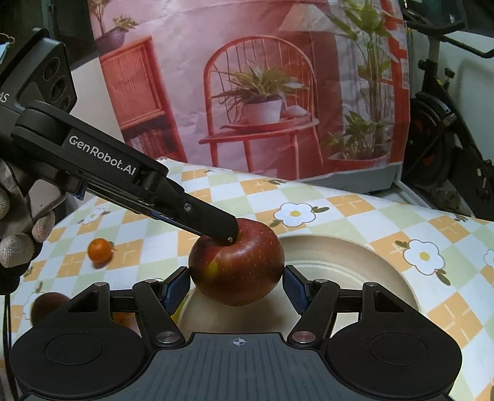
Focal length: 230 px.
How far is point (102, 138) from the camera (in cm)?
7.9
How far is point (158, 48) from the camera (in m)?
0.581
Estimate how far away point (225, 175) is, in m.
0.441
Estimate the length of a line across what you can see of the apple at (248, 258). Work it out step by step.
Real span ≈ 5.8 cm
Edge pixels: (196, 286), (280, 242)
Span in the image = √((280 − 196)² + (286 − 242)²) = 95 px
